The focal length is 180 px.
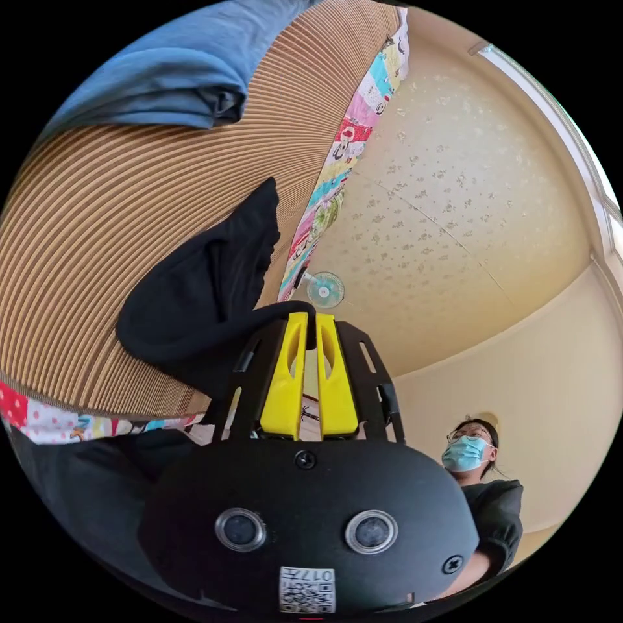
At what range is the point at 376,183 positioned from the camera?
3.821 ft

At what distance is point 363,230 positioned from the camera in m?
1.548

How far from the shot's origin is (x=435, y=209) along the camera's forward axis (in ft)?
3.751

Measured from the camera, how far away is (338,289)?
186.8 cm

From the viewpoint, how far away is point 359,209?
1392 millimetres

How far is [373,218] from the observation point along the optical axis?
4.649ft
